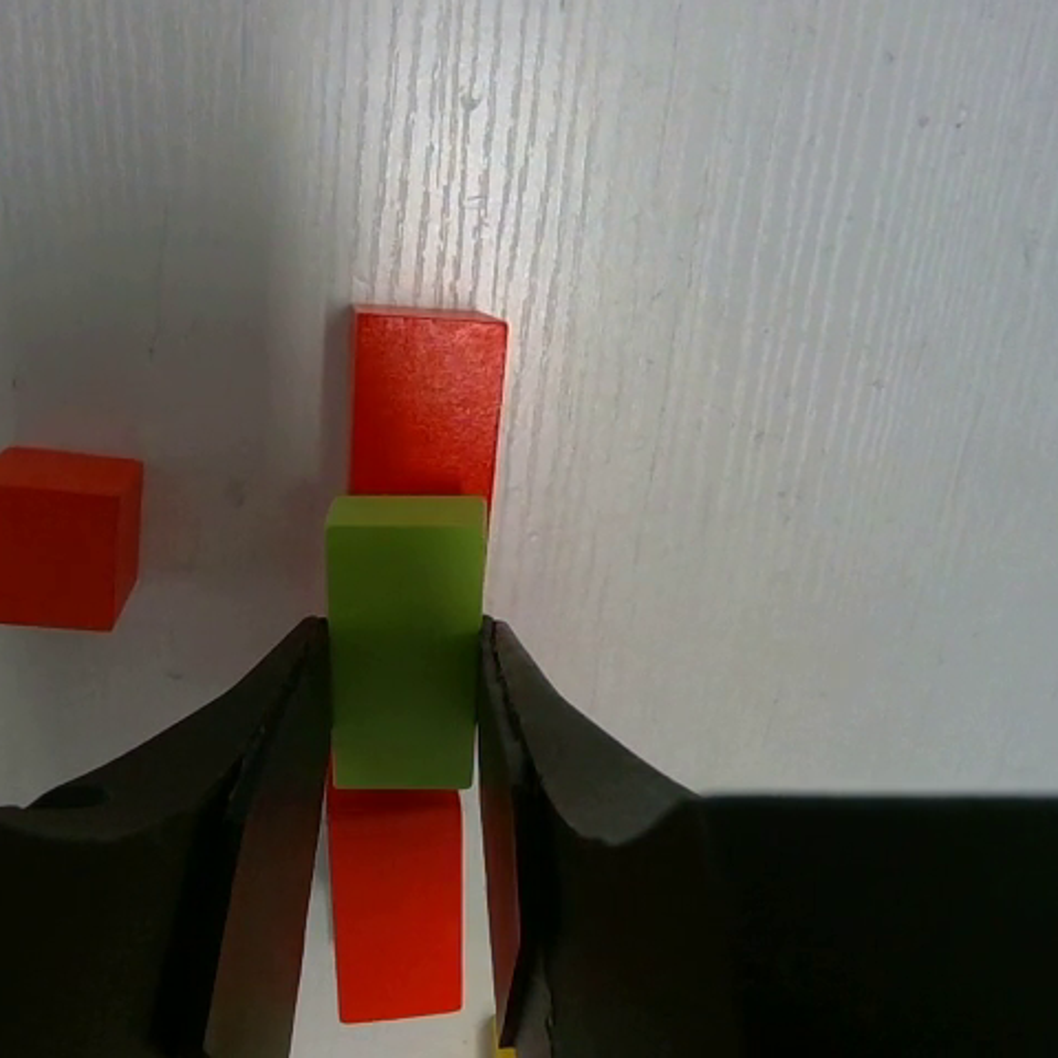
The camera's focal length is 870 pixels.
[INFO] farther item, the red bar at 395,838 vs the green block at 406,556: the red bar
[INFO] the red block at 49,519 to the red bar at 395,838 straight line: 3.2 in
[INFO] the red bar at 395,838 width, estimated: 0.9 in
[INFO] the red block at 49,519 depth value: 5.6 in
